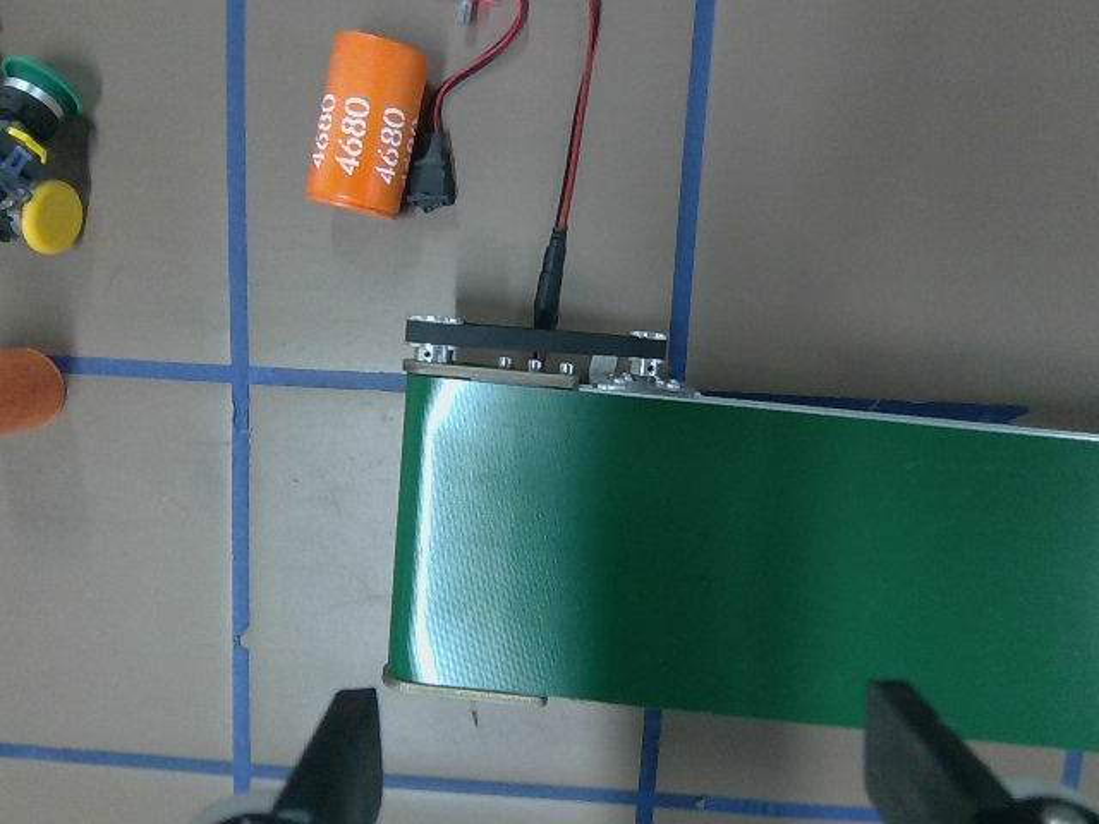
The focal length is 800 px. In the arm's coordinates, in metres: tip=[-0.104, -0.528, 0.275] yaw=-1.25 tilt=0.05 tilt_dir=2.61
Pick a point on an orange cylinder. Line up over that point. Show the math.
Orange cylinder: pixel (371, 98)
Where the gripper would land: (600, 476)
Offset right in the picture ~ -0.105 m
Offset up in the picture ~ 0.175 m
Picture right, in the arm's axes = (cos(yaw), sin(yaw)) = (cos(-1.25), sin(-1.25)) = (0.315, -0.949)
Picture up, in the arm's axes = (-sin(yaw), cos(yaw)) = (0.949, 0.315)
Move = offset right * picture right + offset up * picture up = -0.105 * (0.315, -0.949) + 0.175 * (0.949, 0.315) = (0.133, 0.155) m
Goal = tip + move = (-0.104, -0.528) + (0.133, 0.155) = (0.029, -0.373) m
Length of the move = sqrt(0.133**2 + 0.155**2) = 0.204 m
Lined up before moving (within 0.02 m)? 0.204 >= 0.02, so no
